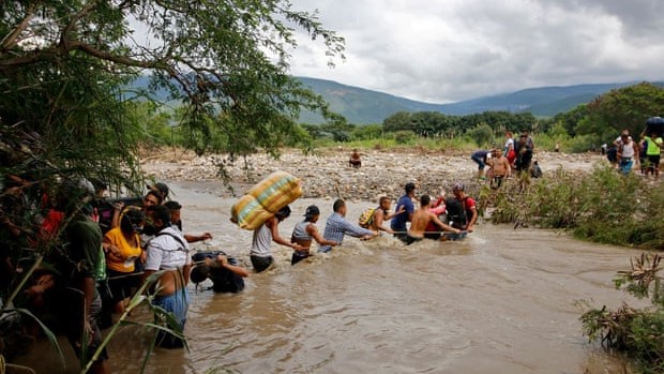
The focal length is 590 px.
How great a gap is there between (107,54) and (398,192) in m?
13.8

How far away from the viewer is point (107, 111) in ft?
16.9

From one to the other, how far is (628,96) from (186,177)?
2989 cm

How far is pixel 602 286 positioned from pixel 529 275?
1.02 meters

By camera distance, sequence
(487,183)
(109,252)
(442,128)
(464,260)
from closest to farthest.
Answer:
(109,252) → (464,260) → (487,183) → (442,128)

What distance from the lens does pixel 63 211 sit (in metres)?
4.09

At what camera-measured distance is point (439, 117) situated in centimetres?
7044

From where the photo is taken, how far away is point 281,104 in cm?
622

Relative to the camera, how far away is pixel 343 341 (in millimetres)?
6125

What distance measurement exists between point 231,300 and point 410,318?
7.45ft

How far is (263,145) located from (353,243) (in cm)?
409

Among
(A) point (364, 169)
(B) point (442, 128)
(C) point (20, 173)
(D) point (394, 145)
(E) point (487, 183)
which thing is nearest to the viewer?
(C) point (20, 173)

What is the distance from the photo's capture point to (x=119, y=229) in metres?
5.89

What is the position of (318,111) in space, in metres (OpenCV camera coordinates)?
(-0.14, -0.81, 6.39)

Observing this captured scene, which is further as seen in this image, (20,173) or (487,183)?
(487,183)

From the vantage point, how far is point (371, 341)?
609cm

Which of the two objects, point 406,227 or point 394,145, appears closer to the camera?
point 406,227

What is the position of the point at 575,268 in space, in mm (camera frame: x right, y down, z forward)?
(3866, 1291, 9391)

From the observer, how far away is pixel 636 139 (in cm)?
3747

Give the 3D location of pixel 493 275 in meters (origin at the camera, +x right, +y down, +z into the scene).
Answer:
(2.41, 1.33, 8.87)

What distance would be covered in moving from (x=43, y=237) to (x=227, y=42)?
2562 millimetres

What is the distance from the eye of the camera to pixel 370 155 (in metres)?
30.1

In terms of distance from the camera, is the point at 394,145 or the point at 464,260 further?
the point at 394,145
